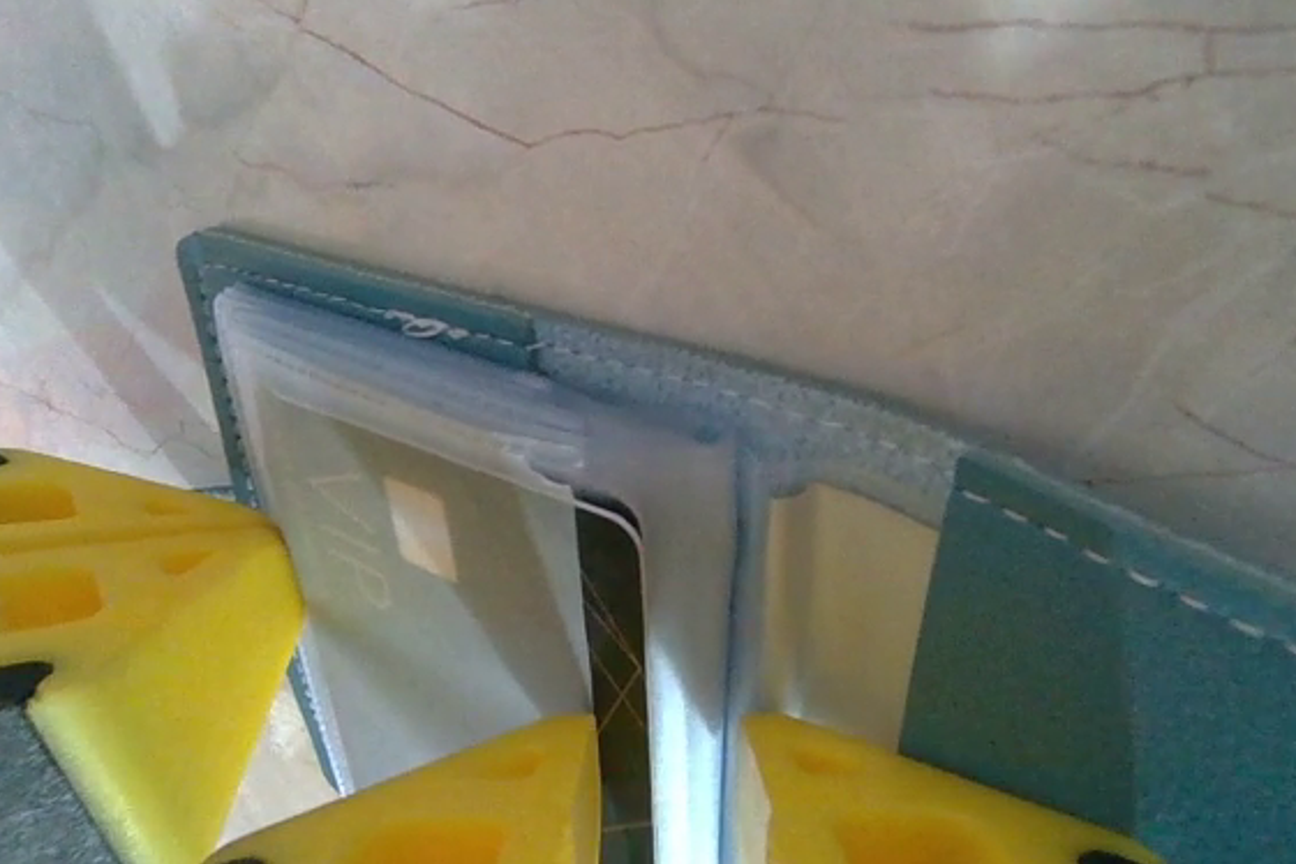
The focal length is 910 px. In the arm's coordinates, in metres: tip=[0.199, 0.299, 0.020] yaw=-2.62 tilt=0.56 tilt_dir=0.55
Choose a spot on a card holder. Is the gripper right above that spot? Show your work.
Card holder: pixel (1091, 664)
Where the gripper would land: (666, 761)
Gap right in the image ≈ 0.035 m
Gap up in the image ≈ 0.026 m
Image right, in the arm's axes = (cos(yaw), sin(yaw)) = (cos(-2.62), sin(-2.62)) = (-0.867, -0.498)
Image up, in the arm's axes = (-sin(yaw), cos(yaw)) = (0.498, -0.867)
Move = gap right × image right + gap up × image up = 0.035 × (-0.867, -0.498) + 0.026 × (0.498, -0.867) = (-0.017, -0.040) m
Target = tip + move = (0.199, 0.299) + (-0.017, -0.040) = (0.182, 0.259) m
Length of the move = √((-0.017)² + (-0.040)²) = 0.043 m
Lined up (within 0.02 m)? 0.043 ≥ 0.02, so no
